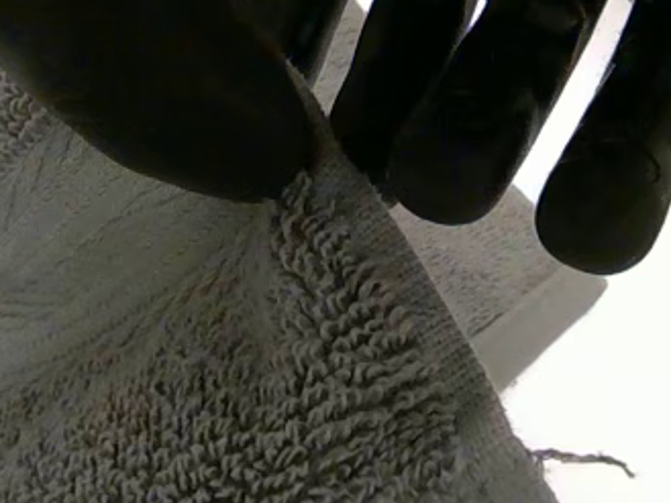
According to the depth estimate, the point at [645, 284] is 363 millimetres from the camera.
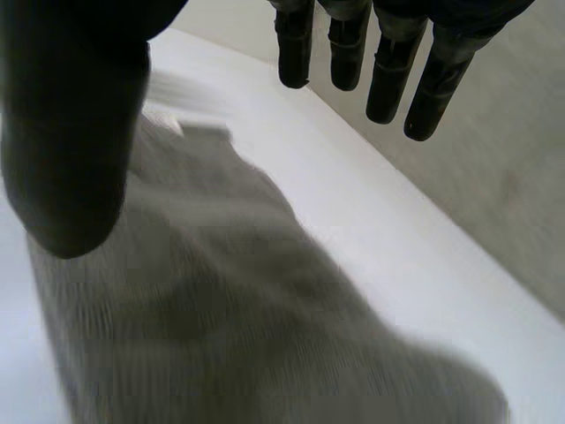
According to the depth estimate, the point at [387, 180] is 578 millimetres from the camera.
